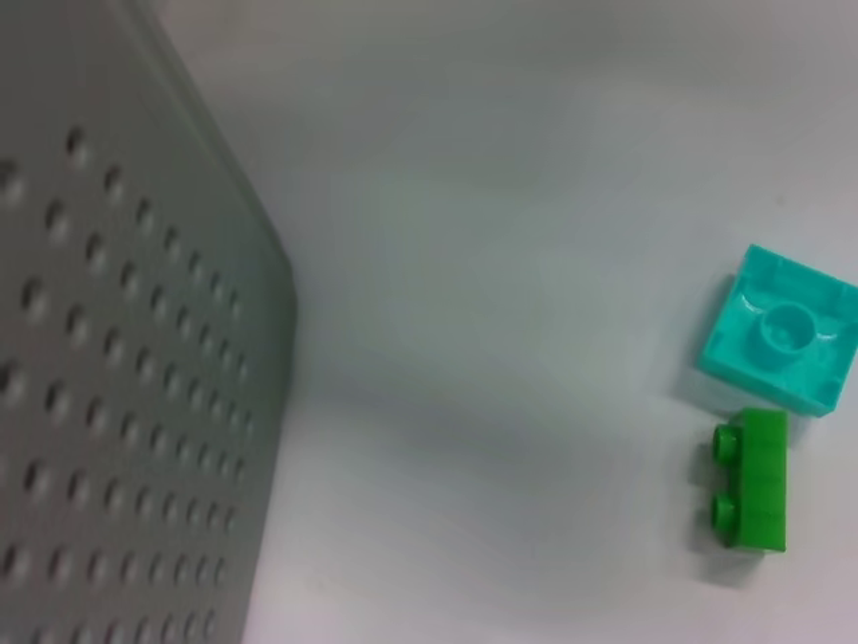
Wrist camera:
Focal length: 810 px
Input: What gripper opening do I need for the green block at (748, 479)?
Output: 1.5 cm
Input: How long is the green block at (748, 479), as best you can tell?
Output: 3.2 cm
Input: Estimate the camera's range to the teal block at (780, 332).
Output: 19.9 cm
